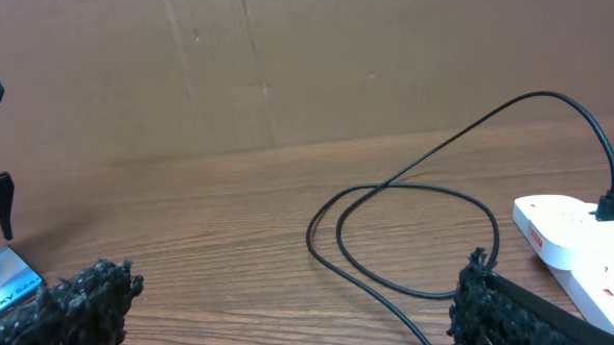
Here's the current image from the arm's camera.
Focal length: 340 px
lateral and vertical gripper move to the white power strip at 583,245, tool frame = 214 mm to the right, then 94 mm down
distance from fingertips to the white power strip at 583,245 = 268 mm
